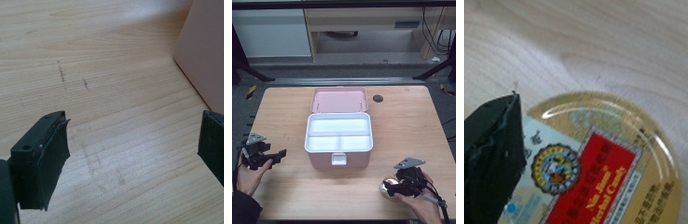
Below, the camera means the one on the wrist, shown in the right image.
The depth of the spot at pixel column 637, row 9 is 6.3 in.
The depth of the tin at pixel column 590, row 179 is 4.8 in.
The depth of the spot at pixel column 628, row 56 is 6.1 in.
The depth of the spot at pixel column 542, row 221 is 4.7 in.
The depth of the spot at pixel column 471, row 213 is 2.7 in.
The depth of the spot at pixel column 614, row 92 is 5.9 in.
